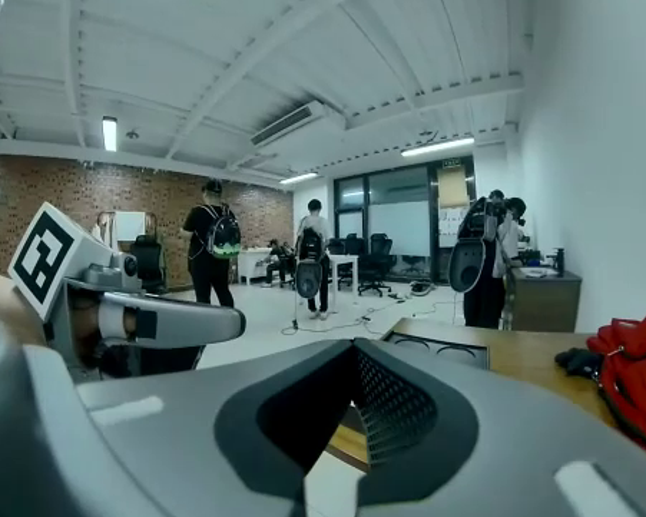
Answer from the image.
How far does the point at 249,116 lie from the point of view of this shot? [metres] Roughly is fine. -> 2.8
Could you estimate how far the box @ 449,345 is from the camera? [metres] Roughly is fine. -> 0.4
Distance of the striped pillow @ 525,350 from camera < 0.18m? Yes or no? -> not in this picture
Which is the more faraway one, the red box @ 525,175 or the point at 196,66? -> not in this picture
